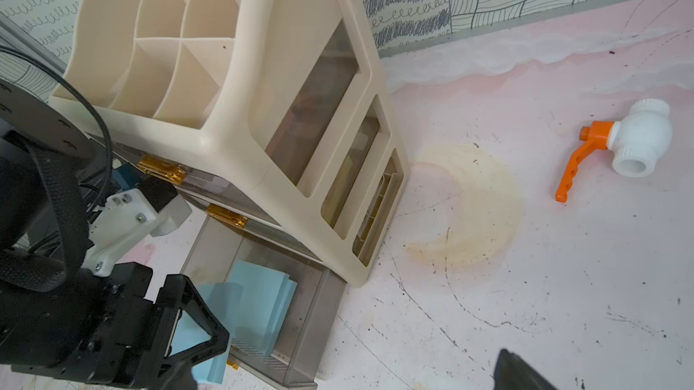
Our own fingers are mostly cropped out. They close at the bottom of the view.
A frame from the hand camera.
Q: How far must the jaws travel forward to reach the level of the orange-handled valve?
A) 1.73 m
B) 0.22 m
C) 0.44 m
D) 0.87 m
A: B) 0.22 m
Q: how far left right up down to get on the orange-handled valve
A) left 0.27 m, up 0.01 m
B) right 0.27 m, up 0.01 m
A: B) right 0.27 m, up 0.01 m
